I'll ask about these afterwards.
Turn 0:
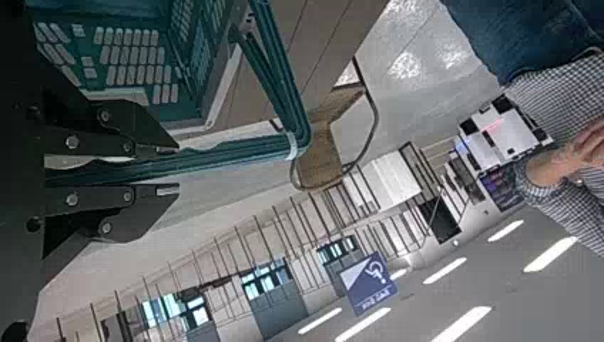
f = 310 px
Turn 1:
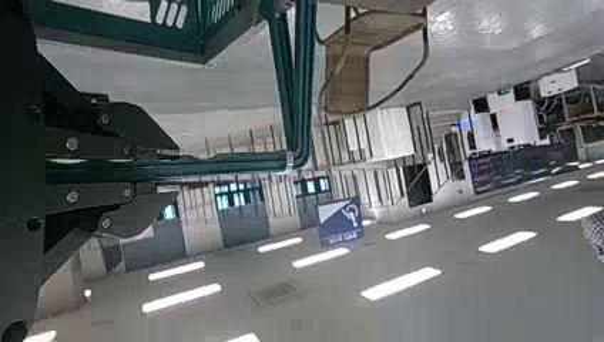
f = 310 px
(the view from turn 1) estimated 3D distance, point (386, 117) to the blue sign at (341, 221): 2.269m.
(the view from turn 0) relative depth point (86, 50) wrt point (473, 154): -5.499m.
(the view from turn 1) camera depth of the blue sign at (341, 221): 3.913m.
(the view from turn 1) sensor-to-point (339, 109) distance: 1.745m.
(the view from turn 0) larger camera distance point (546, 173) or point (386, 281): Point (386, 281).
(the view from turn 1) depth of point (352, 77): 1.764m.
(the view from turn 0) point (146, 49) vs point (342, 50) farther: Point (342, 50).
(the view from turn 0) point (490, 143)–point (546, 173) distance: 5.757m.
